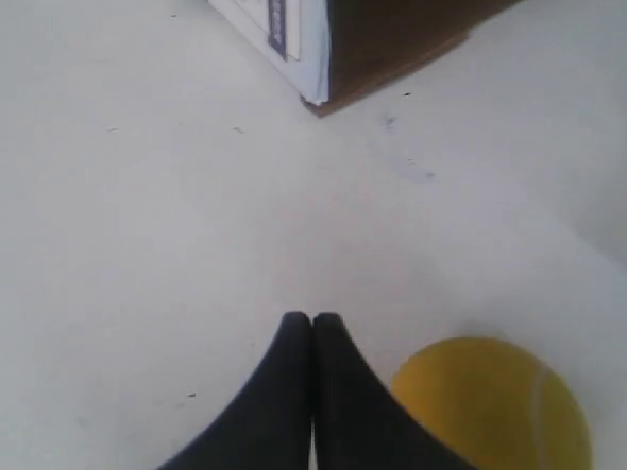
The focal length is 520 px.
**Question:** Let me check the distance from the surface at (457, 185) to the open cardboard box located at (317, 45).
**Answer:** 8.8 cm

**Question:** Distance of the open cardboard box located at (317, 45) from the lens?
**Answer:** 20.6 cm

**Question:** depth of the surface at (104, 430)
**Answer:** 17.6 cm

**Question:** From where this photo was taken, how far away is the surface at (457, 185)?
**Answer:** 23.7 cm

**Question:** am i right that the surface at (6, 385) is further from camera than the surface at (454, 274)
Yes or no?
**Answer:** No

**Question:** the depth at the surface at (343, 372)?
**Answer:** 9.0 cm

